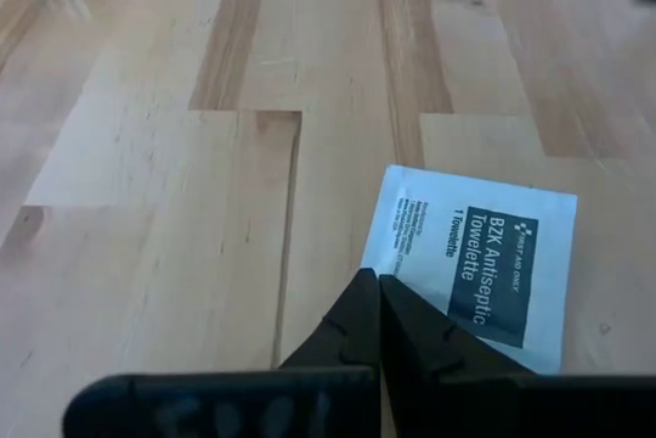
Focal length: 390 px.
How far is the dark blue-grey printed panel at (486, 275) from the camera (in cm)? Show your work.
Actual size ≈ 1.8 cm
Edge pixels: (456, 270), (529, 283)
Apparent size = √((529 − 456)² + (283 − 270)²) = 74 px
Distance from the camera = focal length × actual size / apparent size = 390 × 1.8 / 74 = 9.5 cm
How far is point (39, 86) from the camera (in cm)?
13.2
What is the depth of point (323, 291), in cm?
9.6
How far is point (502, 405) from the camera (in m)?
0.04
